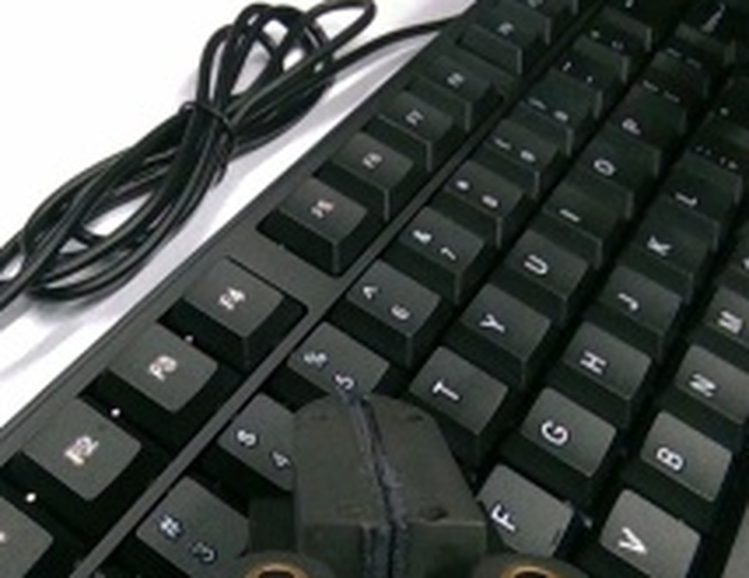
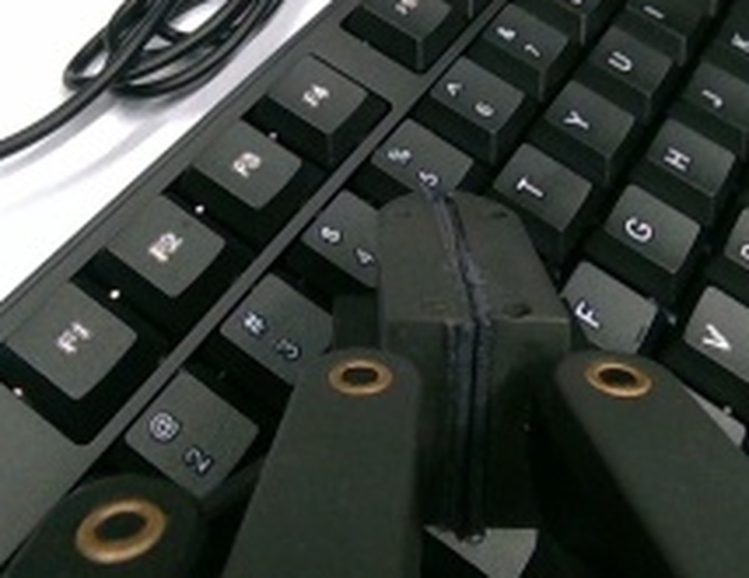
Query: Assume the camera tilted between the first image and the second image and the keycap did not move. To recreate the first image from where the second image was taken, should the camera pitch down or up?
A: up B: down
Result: A
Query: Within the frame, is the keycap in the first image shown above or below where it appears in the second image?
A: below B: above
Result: A
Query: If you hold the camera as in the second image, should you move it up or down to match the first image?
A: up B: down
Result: A
